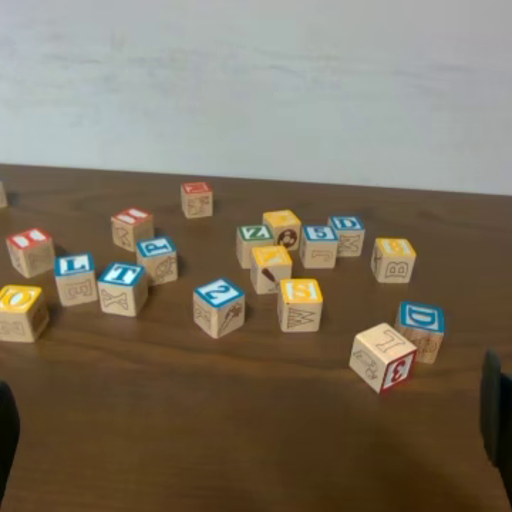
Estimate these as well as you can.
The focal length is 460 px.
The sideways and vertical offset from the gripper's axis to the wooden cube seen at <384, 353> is 90 millimeters to the right and 114 millimeters down.
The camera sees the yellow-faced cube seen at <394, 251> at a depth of 408 millimeters.
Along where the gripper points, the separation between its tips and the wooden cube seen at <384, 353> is 177 millimeters.
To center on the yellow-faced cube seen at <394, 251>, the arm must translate right.
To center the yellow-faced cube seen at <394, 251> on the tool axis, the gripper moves 129 millimeters to the right and 95 millimeters down.
